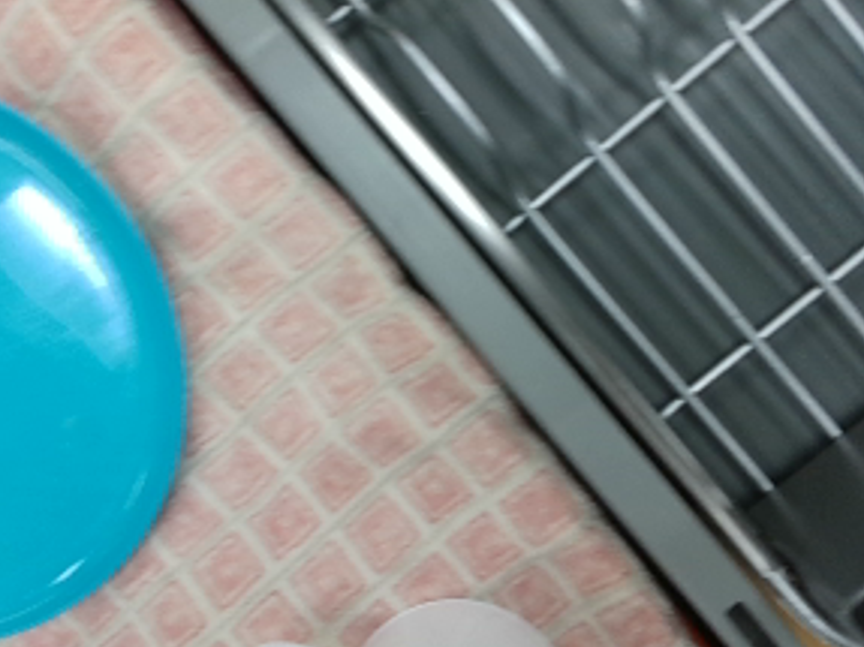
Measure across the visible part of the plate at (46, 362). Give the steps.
Physical span ≈ 14.6 cm
Opposite edges: (43, 133), (43, 621)
Apparent span = 621 - 133 = 488 px
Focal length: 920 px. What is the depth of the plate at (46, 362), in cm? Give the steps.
Distance from the camera = focal length · physical span / apparent span = 920 · 14.6 / 488 = 27.5 cm
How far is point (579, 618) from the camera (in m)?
0.278
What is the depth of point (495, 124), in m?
0.334
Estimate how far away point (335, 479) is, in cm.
28.3
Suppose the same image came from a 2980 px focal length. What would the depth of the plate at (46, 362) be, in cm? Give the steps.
Distance from the camera = focal length · physical span / apparent span = 2980 · 14.6 / 488 = 89.2 cm
